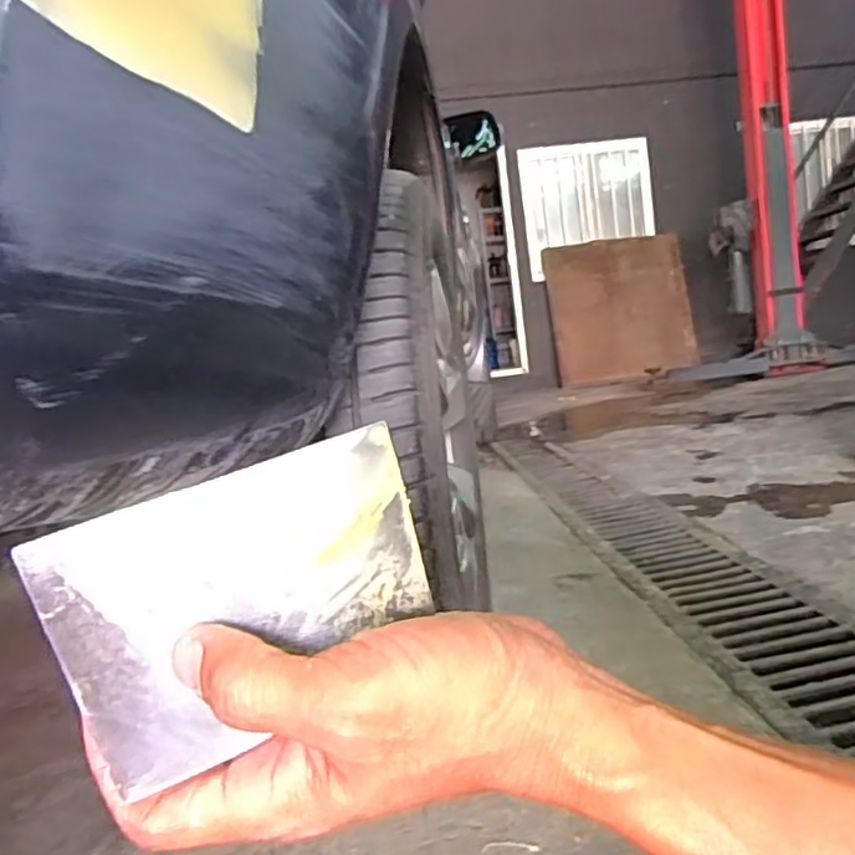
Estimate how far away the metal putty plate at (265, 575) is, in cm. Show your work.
Endpoints: (62, 673), (420, 546)
Physical size: about 12.4 cm
Apparent size = sqrt((420 - 62)^2 + (673 - 546)^2) = 380 px
Focal length: about 730 px
Depth = focal length * physical size / apparent size = 730 * 12.4 / 380 = 23.8 cm
